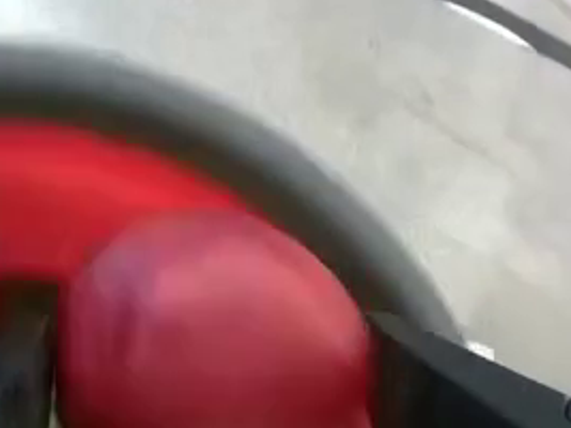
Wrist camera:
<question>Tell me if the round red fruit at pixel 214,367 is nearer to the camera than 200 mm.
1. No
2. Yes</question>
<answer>2</answer>
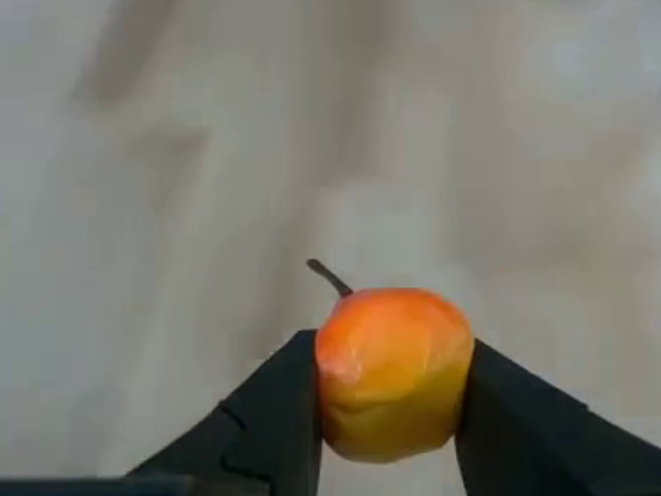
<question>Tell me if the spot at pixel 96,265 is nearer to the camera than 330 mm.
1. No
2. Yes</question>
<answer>2</answer>
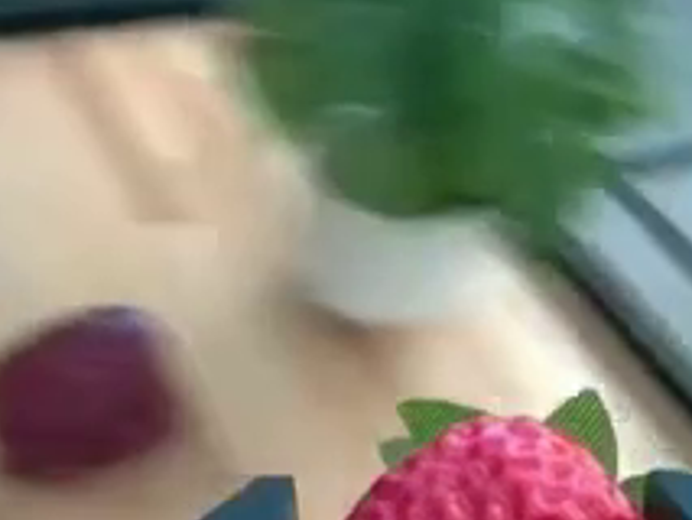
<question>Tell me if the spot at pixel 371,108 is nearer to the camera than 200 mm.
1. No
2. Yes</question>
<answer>1</answer>
